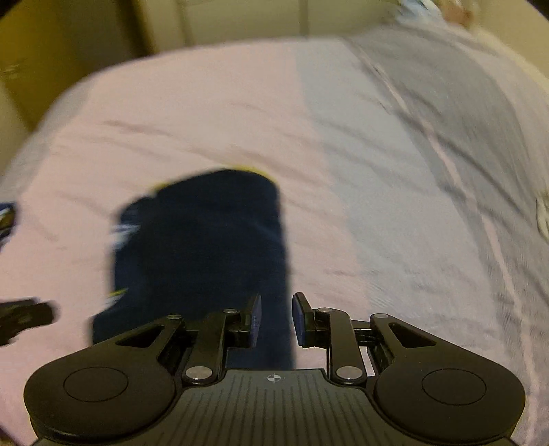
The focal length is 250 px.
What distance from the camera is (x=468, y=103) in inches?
16.75

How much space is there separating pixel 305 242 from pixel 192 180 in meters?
0.175

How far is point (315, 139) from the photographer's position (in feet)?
1.524

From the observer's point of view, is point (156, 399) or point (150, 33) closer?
point (156, 399)

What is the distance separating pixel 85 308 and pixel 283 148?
443 mm

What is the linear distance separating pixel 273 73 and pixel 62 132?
746 millimetres

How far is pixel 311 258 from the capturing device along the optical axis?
34.0cm

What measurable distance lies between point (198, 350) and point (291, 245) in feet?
0.946

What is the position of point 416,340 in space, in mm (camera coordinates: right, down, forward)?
(50, 35, 71)

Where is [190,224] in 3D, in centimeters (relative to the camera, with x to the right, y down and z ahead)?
(-8.9, -1.3, 28.2)

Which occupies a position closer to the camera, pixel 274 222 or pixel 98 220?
pixel 274 222

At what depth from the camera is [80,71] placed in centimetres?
144.1

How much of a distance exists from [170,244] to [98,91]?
943 millimetres

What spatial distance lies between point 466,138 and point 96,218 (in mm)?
812

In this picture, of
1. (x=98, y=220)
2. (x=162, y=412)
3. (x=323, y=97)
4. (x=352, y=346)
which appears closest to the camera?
(x=162, y=412)

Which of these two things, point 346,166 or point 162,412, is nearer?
point 162,412

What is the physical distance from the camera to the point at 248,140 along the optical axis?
1.559ft

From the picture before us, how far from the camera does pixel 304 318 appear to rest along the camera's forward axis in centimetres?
9.8

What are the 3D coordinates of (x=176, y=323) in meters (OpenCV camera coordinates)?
(-0.033, 0.031, 0.084)

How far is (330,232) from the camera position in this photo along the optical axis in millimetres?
359

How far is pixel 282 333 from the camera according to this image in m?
0.242

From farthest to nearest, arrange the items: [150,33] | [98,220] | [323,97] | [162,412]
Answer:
[150,33], [323,97], [98,220], [162,412]

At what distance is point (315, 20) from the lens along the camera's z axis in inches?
50.16
